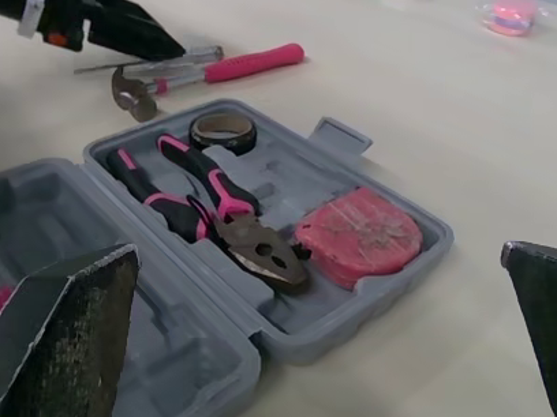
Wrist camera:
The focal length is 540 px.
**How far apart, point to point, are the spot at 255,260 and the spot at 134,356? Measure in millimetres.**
71 millimetres.

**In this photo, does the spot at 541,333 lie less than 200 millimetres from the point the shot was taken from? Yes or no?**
Yes.

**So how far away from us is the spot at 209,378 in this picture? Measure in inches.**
8.1 inches.

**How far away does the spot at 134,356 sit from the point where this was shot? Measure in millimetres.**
213 millimetres.

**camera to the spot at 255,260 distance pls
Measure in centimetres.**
25.1 centimetres.

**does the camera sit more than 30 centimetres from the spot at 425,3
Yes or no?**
Yes.

